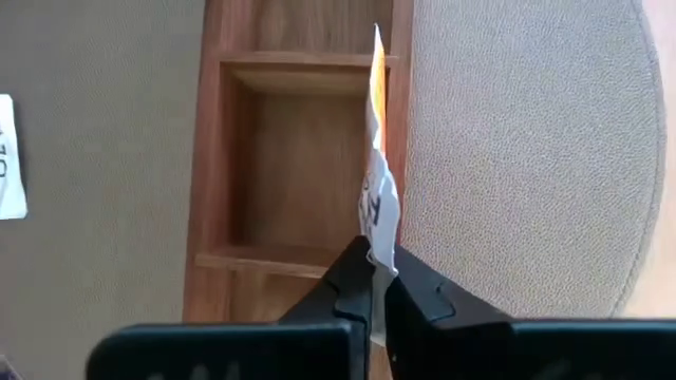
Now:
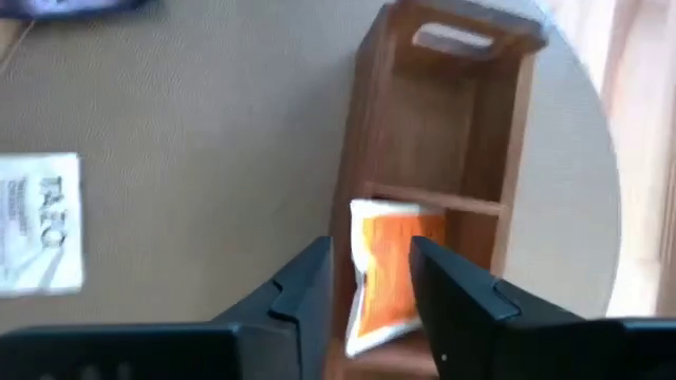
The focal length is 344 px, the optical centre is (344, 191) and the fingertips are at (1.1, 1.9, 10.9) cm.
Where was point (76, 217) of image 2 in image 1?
[15, 150]
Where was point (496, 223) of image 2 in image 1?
[388, 77]
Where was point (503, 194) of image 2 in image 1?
[392, 40]
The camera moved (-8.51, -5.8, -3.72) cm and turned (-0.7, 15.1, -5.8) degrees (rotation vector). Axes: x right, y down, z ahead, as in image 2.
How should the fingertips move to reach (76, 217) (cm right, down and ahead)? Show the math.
Match in image 1: (15, 150)
Lens distortion: small
With the camera's turn undone = (15, 150) rotated by (0.7, -15.1, 5.8) degrees = (-216, 77)
Shift in x = -216 - 76 = -292 px
Pixels from centre = -216 - 344 = -560 px
Depth = (focal length · move right - pixels from centre · move ahead) / shift = (344 · (-8.51) - (-560) · (-3.72)) / (-292) = (-2927.44 - 2083.2) / (-292) = -5010.64 / (-292) = 17.2 cm
Right of the camera ≈ -13.7 cm
Down from the camera ≈ 1.3 cm
Offset = (right, down, depth) - fingertips = (-13.7, 1.3, 17.2) - (1.1, 1.9, 10.9) = (-14.8, -0.6, 6.3) cm
Between the fingers? no
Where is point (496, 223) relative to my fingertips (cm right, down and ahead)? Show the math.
Match in image 1: (388, 77)
Lens distortion: small
With the camera's turn undone = (388, 77) rotated by (0.7, -15.1, 5.8) degrees = (309, 73)
Shift in x = 309 - 496 = -187 px
Pixels from centre = 309 - 344 = -35 px
Depth = (focal length · move right - pixels from centre · move ahead) / shift = (344 · (-8.51) - (-35) · (-3.72)) / (-187) = (-2927.44 - 130.2) / (-187) = -3057.64 / (-187) = 16.4 cm
Right of the camera = (x - centre x) · depth / focal length = (496 - 344) · 16.4 / 344 = 7.2 cm
Down from the camera = (y - centre y) · depth / focal length = (223 - 191) · 16.4 / 344 = 1.5 cm
Offset = (right, down, depth) - fingertips = (7.2, 1.5, 16.4) - (1.1, 1.9, 10.9) = (6.1, -0.4, 5.5) cm
Between the fingers? no
